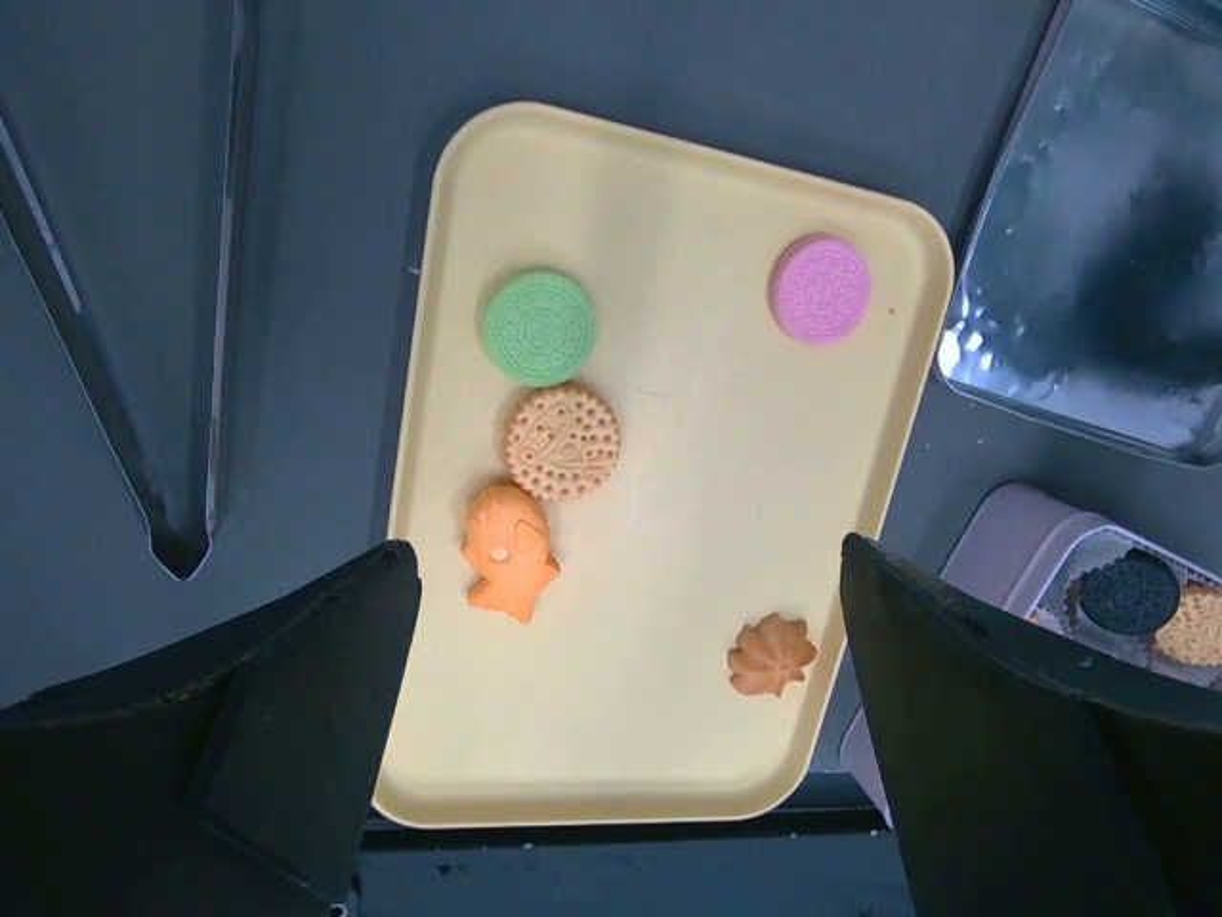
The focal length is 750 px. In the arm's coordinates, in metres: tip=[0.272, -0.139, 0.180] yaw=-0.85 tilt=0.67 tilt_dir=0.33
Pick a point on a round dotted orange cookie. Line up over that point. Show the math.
Round dotted orange cookie: at (562, 438)
Going straight down, the gripper lands at: (516, 411)
Gap right in the image ≈ 0.017 m
Gap up in the image ≈ -0.012 m
Image right, in the arm's axes = (cos(yaw), sin(yaw)) = (cos(-0.85), sin(-0.85)) = (0.660, -0.751)
Image up, in the arm's axes = (-sin(yaw), cos(yaw)) = (0.751, 0.660)
Move = gap right × image right + gap up × image up = 0.017 × (0.660, -0.751) + (-0.012) × (0.751, 0.660) = (0.002, -0.021) m
New position = tip + move = (0.272, -0.139) + (0.002, -0.021) = (0.274, -0.160) m
Distance to move = √(0.002² + (-0.021)²) = 0.021 m
Lined up to begin with (within 0.02 m)? 0.021 ≥ 0.02, so no
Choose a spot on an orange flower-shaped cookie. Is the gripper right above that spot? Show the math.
Orange flower-shaped cookie: at (770, 654)
Going straight down, the gripper lands at: (516, 411)
Gap right in the image ≈ 0.117 m
Gap up in the image ≈ -0.127 m
Image right, in the arm's axes = (cos(yaw), sin(yaw)) = (cos(-0.85), sin(-0.85)) = (0.660, -0.751)
Image up, in the arm's axes = (-sin(yaw), cos(yaw)) = (0.751, 0.660)
Move = gap right × image right + gap up × image up = 0.117 × (0.660, -0.751) + (-0.127) × (0.751, 0.660) = (-0.018, -0.172) m
New position = tip + move = (0.272, -0.139) + (-0.018, -0.172) = (0.254, -0.311) m
Distance to move = √((-0.018)² + (-0.172)²) = 0.173 m
Lined up (within 0.02 m)? 0.173 ≥ 0.02, so no
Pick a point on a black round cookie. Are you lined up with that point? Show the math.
Black round cookie: at (1131, 597)
Going straight down, the gripper lands at: (516, 411)
Gap right in the image ≈ 0.311 m
Gap up in the image ≈ -0.113 m
Image right, in the arm's axes = (cos(yaw), sin(yaw)) = (cos(-0.85), sin(-0.85)) = (0.660, -0.751)
Image up, in the arm's axes = (-sin(yaw), cos(yaw)) = (0.751, 0.660)
Move = gap right × image right + gap up × image up = 0.311 × (0.660, -0.751) + (-0.113) × (0.751, 0.660) = (0.120, -0.308) m
New position = tip + move = (0.272, -0.139) + (0.120, -0.308) = (0.392, -0.447) m
Distance to move = √(0.120² + (-0.308)²) = 0.331 m
Lined up (within 0.02 m)? 0.331 ≥ 0.02, so no
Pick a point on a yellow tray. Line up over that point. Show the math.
Yellow tray: at (600, 711)
Going straight down, the gripper lands at: (516, 411)
Gap right in the image ≈ 0.035 m
Gap up in the image ≈ -0.151 m
Image right, in the arm's axes = (cos(yaw), sin(yaw)) = (cos(-0.85), sin(-0.85)) = (0.660, -0.751)
Image up, in the arm's axes = (-sin(yaw), cos(yaw)) = (0.751, 0.660)
Move = gap right × image right + gap up × image up = 0.035 × (0.660, -0.751) + (-0.151) × (0.751, 0.660) = (-0.090, -0.126) m
New position = tip + move = (0.272, -0.139) + (-0.090, -0.126) = (0.182, -0.265) m
Distance to move = √((-0.090)² + (-0.126)²) = 0.155 m
Lined up to begin with (within 0.02 m)? 0.155 ≥ 0.02, so no
